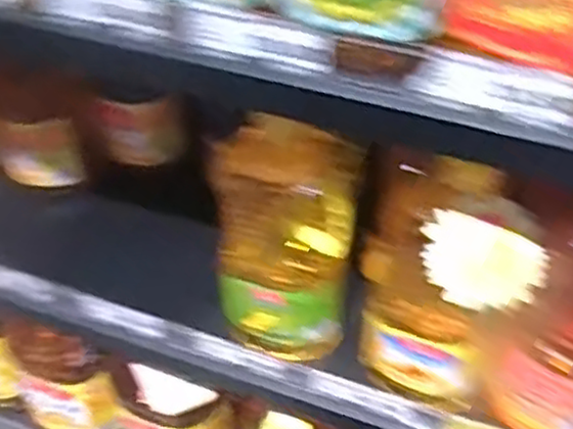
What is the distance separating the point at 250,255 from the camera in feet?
2.213

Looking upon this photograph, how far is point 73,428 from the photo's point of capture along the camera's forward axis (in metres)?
1.022

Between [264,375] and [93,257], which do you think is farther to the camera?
[93,257]

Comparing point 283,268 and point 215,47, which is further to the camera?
point 283,268

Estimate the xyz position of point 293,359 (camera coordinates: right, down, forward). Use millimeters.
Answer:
(7, 146, 749)

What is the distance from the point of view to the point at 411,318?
0.667 m

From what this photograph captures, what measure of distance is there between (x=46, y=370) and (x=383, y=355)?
0.493 m

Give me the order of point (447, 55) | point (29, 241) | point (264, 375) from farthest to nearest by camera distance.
point (29, 241)
point (264, 375)
point (447, 55)

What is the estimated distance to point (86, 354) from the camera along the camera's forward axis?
3.082ft

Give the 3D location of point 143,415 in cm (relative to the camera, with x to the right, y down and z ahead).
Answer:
(-17.2, 24.2, 89.3)

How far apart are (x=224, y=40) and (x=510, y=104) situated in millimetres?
182

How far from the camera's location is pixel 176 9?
47.2 centimetres

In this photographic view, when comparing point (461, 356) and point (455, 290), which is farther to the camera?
point (461, 356)

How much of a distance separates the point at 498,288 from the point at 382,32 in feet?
0.756

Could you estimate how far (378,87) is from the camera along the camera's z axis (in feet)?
1.529

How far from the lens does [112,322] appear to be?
0.760 metres

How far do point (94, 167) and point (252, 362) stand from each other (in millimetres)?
366

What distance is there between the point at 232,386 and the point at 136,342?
0.114 meters

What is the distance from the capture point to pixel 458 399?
683 mm

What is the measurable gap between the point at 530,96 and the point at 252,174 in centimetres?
26.8

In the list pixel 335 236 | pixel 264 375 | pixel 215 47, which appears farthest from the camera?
pixel 264 375

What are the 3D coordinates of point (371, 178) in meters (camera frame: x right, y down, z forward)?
(0.085, -0.036, 0.742)

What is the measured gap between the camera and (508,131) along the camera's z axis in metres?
0.448
